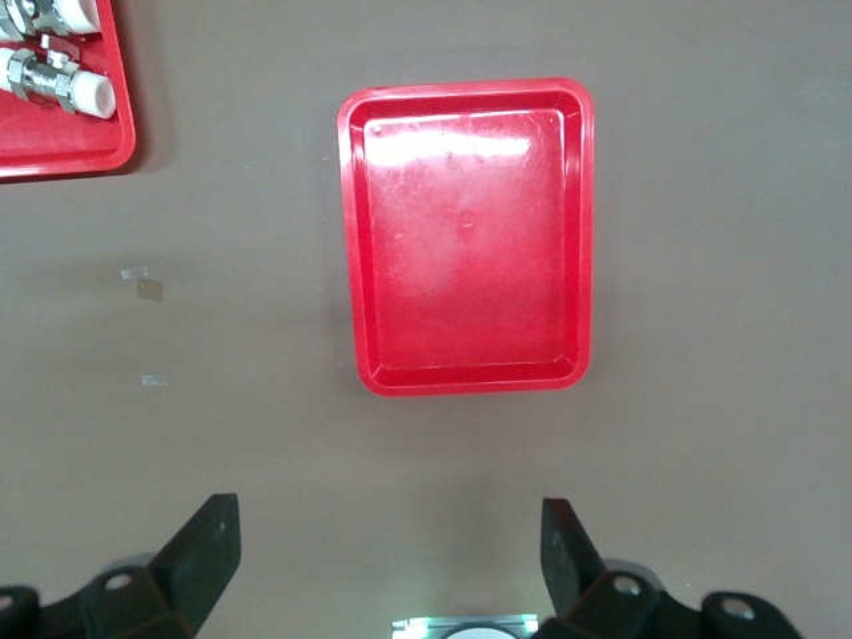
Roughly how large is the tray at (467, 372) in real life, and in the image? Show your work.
Physical size: about 33.0 cm
Edges: (463, 84), (479, 391)
Apparent size = sqrt((479 - 463)^2 + (391 - 84)^2) = 307 px
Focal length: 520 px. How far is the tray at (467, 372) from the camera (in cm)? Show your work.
Distance from the camera = focal length * physical size / apparent size = 520 * 33.0 / 307 = 55.9 cm
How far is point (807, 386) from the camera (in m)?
0.617
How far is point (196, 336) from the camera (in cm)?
61.1
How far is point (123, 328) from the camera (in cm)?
60.9
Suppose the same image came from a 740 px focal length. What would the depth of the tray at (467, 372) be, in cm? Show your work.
Distance from the camera = focal length * physical size / apparent size = 740 * 33.0 / 307 = 79.5 cm
